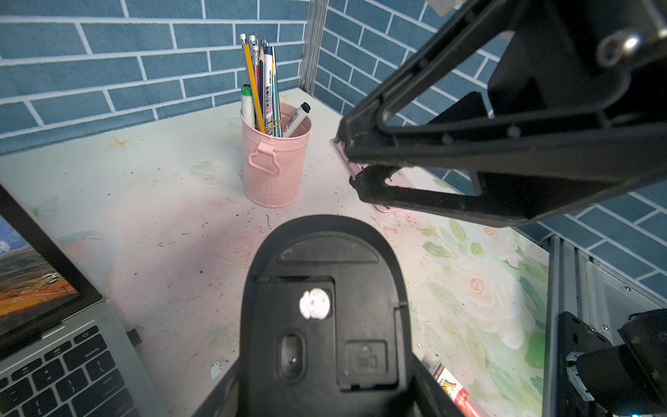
Depth comparison of point (409, 39) and point (256, 367): the farther is point (409, 39).
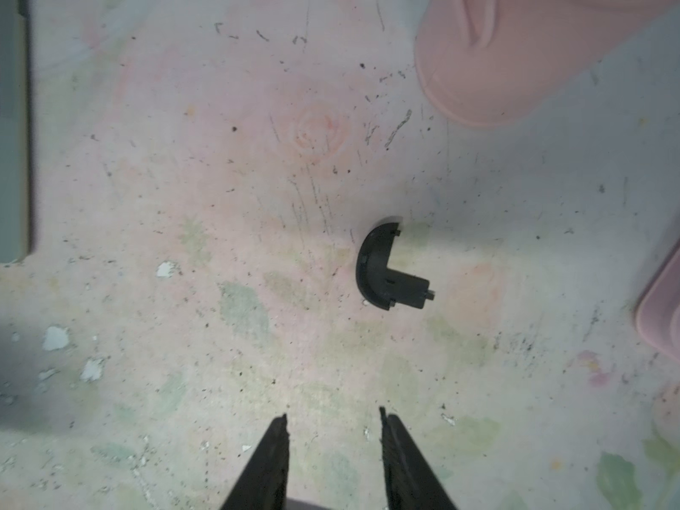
Depth comparison of point (491, 64) and point (303, 374): the farther is point (303, 374).
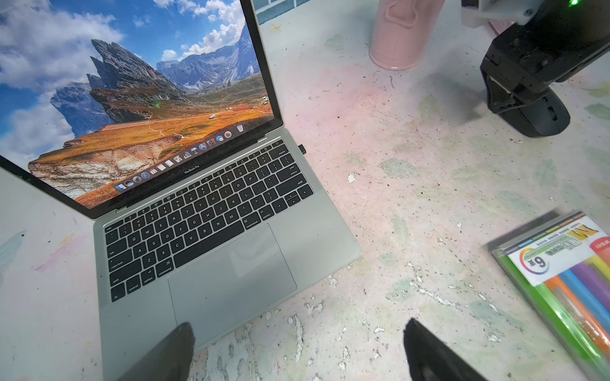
Depth comparison of point (299, 281) and point (395, 84): the farther is point (395, 84).
